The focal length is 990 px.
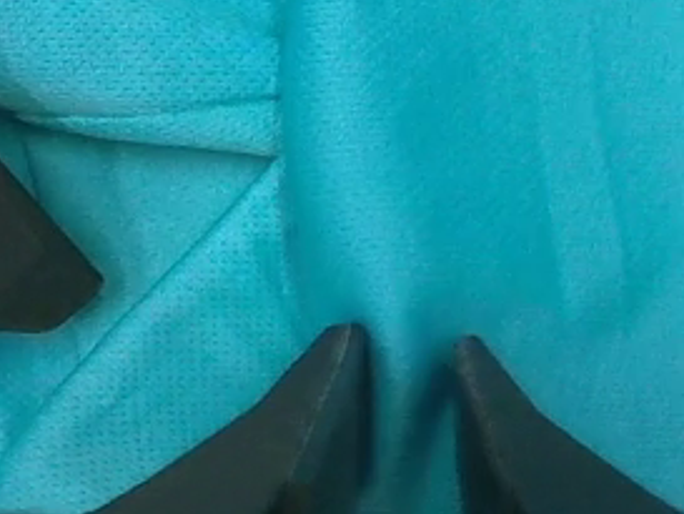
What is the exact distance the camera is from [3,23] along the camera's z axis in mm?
153

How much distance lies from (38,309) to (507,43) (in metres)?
0.08

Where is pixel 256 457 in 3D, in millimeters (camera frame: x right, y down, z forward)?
(-8, 19, 95)

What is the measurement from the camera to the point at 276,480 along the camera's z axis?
88 mm

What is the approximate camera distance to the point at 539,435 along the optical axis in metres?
0.10

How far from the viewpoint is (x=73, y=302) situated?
6.00 inches

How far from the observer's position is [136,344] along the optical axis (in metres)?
0.16

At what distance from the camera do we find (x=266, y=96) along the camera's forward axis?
16.1 centimetres

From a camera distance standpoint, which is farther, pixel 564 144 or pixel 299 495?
pixel 564 144

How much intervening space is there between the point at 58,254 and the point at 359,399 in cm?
5.2

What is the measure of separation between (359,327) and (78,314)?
0.05m

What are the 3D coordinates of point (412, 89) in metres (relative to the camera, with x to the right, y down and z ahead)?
(0.011, -0.027, 0.155)

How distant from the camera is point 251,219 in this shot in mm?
163

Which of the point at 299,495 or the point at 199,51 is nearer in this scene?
the point at 299,495

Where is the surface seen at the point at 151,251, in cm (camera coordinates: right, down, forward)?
(-3.2, -0.1, 16.8)

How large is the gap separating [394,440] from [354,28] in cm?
6.4

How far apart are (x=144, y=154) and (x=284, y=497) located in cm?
9.7

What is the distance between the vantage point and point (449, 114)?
0.16m

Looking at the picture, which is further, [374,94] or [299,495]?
[374,94]

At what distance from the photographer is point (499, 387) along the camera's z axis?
11.5cm

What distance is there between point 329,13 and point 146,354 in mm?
62
